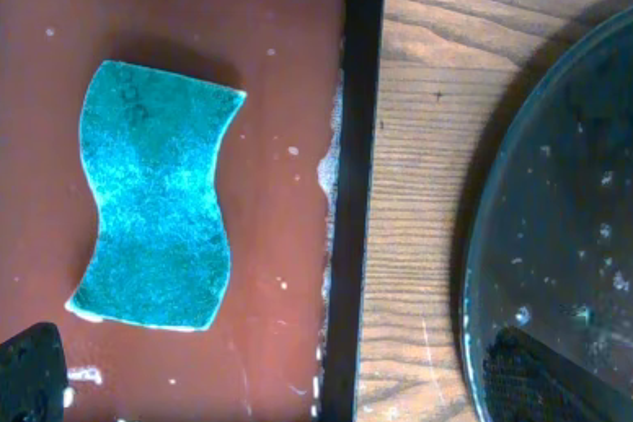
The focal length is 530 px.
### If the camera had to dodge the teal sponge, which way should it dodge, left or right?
right

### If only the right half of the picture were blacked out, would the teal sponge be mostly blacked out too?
no

